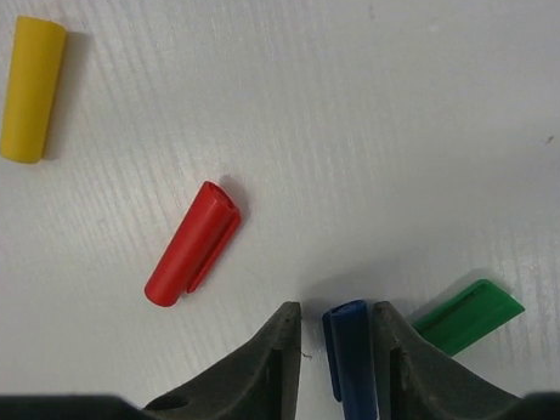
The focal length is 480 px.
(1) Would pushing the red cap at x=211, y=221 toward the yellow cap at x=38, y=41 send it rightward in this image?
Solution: no
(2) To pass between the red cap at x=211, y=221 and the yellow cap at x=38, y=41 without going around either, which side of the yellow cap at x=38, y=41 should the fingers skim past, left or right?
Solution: right
